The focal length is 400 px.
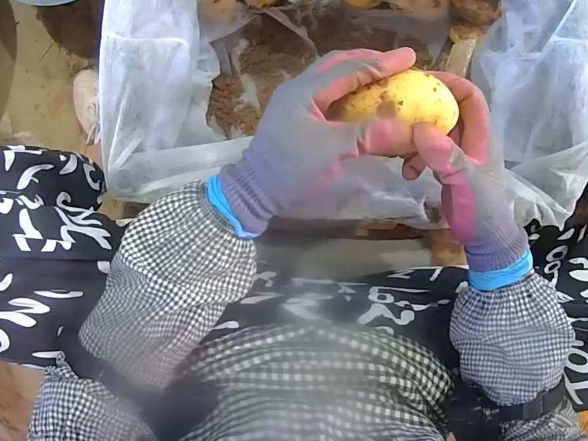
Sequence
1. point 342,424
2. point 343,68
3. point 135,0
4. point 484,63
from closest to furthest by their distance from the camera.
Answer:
point 343,68, point 342,424, point 135,0, point 484,63

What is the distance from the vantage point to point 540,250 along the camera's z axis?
44.9 cm

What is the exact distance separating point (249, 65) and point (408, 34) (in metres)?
0.25

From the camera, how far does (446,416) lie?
338 millimetres

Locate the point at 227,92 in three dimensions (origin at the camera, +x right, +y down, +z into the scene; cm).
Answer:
(-10.3, -19.2, 58.5)

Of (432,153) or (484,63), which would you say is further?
(484,63)

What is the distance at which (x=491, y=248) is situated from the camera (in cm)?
29.1

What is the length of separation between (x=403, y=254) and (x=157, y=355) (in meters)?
0.32

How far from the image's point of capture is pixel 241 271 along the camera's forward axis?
0.30 metres

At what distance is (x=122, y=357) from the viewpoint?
26.7 cm

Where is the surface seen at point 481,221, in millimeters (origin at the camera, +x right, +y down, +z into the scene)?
(139, 3, 278)

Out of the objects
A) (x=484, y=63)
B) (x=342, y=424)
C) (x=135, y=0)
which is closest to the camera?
(x=342, y=424)

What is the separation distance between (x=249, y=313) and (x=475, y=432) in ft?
0.80

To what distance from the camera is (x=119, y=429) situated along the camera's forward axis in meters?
0.24

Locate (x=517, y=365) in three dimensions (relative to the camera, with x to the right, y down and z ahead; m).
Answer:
(0.184, 0.129, 0.288)

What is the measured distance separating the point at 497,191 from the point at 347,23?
401 mm

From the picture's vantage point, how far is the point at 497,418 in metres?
0.30

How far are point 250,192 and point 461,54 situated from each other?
0.683 ft

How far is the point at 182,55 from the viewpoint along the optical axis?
394mm

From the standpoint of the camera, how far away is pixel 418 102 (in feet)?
0.84

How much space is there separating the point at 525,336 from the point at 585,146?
0.734ft
